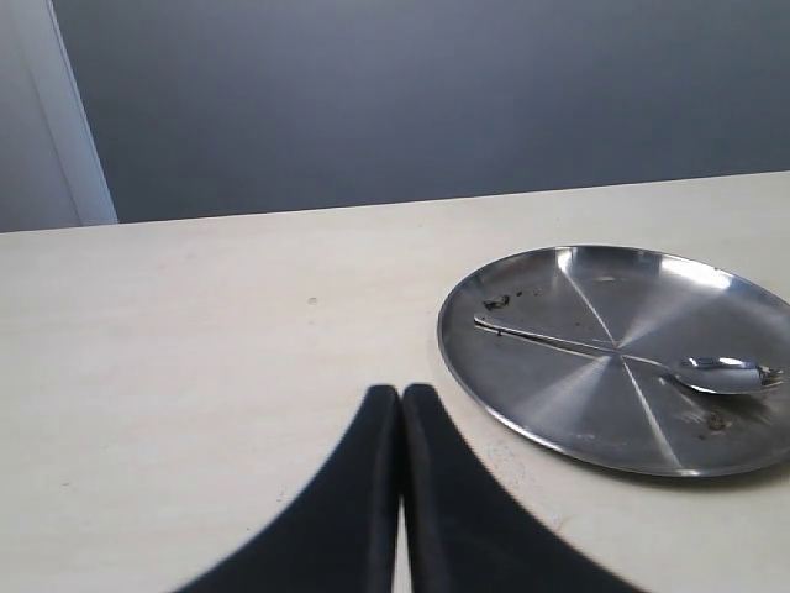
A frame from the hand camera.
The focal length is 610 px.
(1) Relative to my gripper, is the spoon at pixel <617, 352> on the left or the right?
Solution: right
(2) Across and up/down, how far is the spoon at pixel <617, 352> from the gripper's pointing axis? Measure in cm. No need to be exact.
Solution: 16 cm right, then 14 cm down
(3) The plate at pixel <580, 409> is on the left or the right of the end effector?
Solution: right
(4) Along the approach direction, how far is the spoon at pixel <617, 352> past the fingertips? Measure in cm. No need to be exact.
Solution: 29 cm
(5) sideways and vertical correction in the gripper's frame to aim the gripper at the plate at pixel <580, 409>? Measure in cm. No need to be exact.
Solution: 12 cm right, then 15 cm down
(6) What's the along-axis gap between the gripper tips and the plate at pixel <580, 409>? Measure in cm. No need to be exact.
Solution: 23 cm
